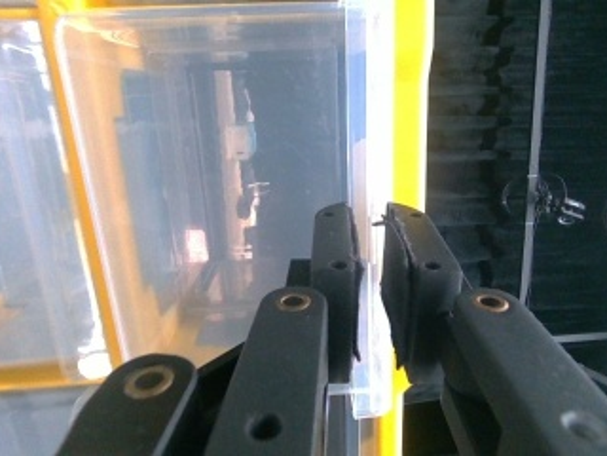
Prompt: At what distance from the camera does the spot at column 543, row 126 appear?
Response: Approximately 1.95m

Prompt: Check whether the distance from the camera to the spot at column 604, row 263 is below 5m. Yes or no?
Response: Yes

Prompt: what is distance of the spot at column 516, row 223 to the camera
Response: Approximately 2.08m

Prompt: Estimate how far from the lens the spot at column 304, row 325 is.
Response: Approximately 0.07m

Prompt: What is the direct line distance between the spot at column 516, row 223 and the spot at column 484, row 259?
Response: Approximately 0.25m

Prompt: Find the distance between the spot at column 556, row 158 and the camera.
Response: Approximately 1.97m

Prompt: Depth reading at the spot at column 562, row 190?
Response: Approximately 1.96m

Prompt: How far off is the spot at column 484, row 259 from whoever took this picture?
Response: Approximately 2.14m

